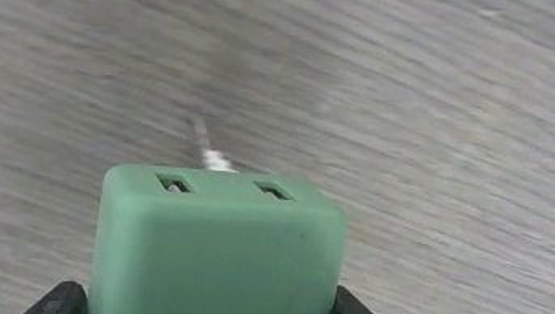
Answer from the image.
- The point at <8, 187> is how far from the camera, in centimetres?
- approx. 17.4 centimetres
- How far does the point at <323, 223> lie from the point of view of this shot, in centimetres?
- approx. 11.6 centimetres
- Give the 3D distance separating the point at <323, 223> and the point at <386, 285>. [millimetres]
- approx. 85 millimetres
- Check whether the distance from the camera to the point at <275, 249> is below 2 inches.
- no
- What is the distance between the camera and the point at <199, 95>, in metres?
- approx. 0.174 metres
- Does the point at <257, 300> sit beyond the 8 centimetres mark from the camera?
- yes
